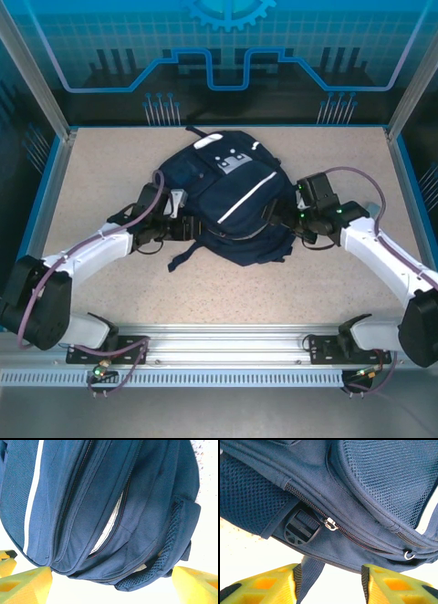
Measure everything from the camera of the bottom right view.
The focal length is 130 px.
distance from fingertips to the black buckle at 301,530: 0.050 m
